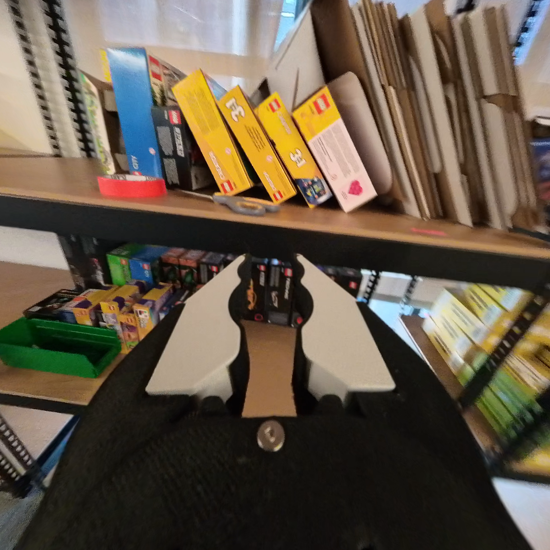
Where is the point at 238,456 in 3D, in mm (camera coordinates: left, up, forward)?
(7, -37, 47)

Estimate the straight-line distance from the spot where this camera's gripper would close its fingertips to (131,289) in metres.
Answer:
0.718

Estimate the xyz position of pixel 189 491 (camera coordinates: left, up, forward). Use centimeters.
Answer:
(1.6, -4.0, 4.3)

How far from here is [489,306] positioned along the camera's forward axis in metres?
0.688

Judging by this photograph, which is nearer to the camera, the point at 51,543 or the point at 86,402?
the point at 51,543

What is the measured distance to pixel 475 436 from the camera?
0.607m

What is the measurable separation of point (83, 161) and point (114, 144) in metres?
0.380

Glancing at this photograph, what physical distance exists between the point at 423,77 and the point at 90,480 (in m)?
0.487

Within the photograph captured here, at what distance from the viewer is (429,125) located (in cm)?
35.8

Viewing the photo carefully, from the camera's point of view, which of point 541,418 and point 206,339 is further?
point 541,418

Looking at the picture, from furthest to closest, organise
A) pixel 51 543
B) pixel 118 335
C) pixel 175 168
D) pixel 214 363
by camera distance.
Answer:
pixel 118 335 > pixel 175 168 > pixel 214 363 > pixel 51 543

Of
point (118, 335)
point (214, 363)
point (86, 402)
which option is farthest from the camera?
point (118, 335)

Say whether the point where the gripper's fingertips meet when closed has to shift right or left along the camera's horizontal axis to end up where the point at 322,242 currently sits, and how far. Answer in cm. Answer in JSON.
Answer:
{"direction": "right", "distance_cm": 7.2}

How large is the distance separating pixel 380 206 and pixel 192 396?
0.565 meters

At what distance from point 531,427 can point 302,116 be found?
76.2 centimetres

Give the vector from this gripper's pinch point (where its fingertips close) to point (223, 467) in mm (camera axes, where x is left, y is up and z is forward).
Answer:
(9, -51, -108)

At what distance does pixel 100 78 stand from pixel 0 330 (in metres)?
0.842

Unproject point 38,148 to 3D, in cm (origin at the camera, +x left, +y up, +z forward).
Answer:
(91.8, 49.2, 89.5)

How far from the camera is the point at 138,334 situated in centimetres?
68.5

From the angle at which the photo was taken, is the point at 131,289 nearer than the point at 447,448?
No

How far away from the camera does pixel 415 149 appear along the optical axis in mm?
381

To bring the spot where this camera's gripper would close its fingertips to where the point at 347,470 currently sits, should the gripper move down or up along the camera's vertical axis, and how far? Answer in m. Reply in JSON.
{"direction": "down", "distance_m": 0.051}

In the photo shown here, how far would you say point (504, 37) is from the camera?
0.267 meters

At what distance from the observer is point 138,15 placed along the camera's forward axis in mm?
696

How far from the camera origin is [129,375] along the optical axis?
0.067 meters

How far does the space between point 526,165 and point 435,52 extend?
0.673 ft

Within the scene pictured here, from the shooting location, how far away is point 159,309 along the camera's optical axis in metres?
0.688
